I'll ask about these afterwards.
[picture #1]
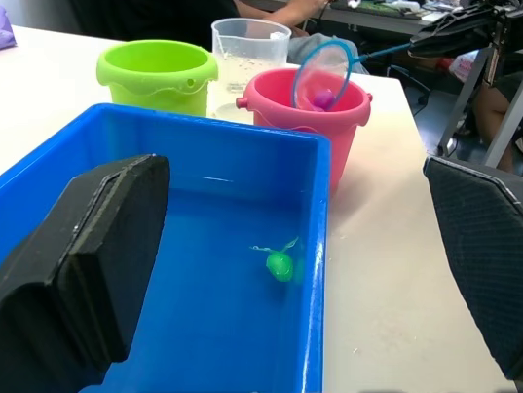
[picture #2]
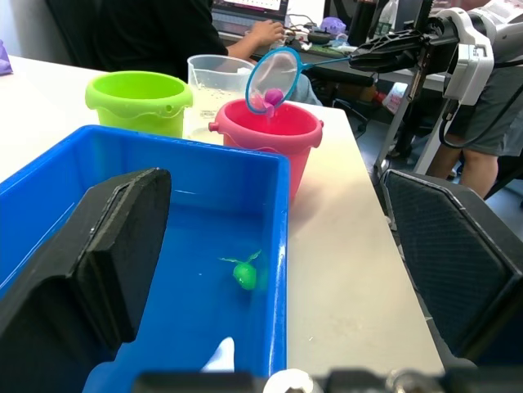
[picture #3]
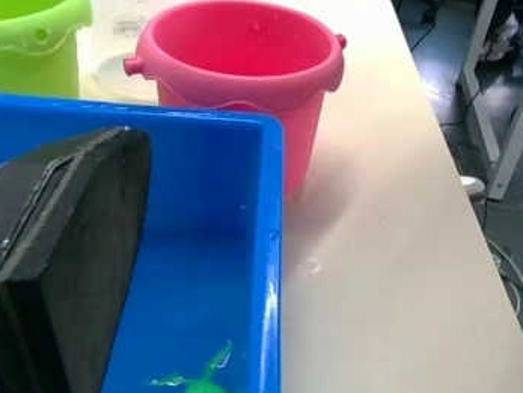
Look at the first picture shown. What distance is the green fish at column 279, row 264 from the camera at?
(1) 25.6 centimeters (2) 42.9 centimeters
(1)
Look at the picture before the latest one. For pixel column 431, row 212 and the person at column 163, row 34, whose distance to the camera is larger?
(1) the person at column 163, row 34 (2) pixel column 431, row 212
(1)
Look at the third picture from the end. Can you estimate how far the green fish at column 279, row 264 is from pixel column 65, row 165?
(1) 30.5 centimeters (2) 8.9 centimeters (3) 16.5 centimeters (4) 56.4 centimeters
(3)
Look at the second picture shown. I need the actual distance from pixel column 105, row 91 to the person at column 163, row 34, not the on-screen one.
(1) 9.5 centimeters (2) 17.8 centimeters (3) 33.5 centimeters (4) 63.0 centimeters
(4)
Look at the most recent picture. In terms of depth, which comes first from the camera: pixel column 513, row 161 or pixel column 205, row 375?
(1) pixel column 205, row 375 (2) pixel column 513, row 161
(1)
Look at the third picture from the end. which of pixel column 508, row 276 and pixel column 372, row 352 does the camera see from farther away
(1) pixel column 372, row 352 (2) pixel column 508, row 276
(1)
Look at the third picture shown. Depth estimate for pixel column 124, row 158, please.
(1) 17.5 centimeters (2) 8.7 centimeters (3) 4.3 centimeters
(2)
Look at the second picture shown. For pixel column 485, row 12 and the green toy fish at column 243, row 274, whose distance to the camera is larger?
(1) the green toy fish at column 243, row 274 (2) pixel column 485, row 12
(2)
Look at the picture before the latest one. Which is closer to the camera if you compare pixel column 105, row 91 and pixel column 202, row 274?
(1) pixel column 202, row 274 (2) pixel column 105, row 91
(1)
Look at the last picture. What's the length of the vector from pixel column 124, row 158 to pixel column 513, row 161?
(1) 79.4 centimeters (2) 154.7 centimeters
(2)
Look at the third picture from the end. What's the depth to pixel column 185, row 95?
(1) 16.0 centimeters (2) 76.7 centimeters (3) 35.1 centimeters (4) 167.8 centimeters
(3)
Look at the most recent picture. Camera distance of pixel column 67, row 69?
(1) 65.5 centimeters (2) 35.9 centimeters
(2)
